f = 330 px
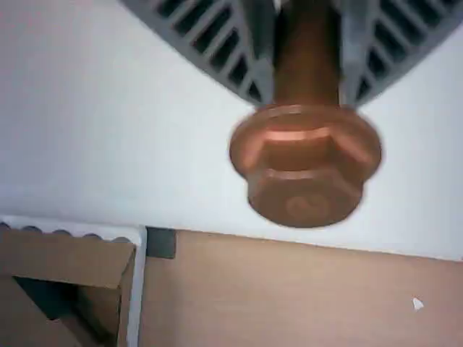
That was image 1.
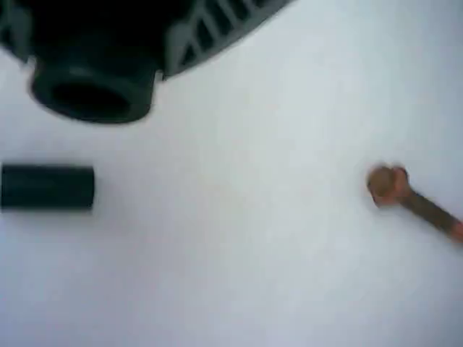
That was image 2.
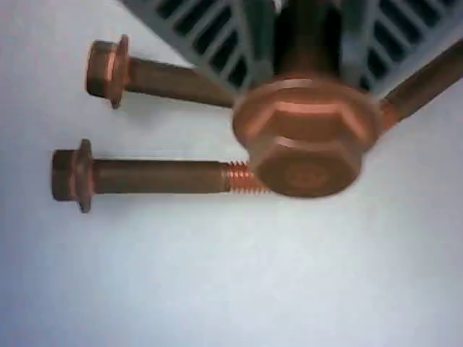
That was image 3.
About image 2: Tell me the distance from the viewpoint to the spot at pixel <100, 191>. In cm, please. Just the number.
34.1

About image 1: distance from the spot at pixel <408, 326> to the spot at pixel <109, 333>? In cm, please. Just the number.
28.0

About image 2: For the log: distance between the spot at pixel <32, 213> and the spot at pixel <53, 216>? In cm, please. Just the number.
2.5

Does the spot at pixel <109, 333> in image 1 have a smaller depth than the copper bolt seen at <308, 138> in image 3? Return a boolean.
false

